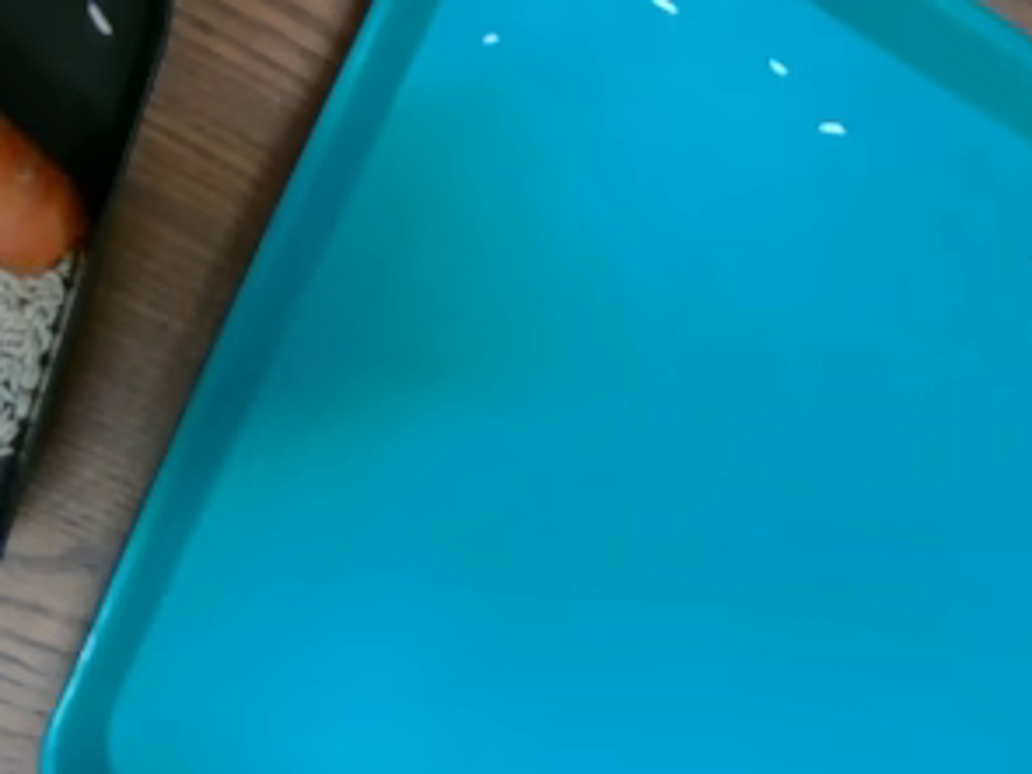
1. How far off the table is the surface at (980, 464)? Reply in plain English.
Relative to the table, the height of the surface at (980, 464) is 0 inches.
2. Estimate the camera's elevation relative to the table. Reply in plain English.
The camera is 11 inches above the table.
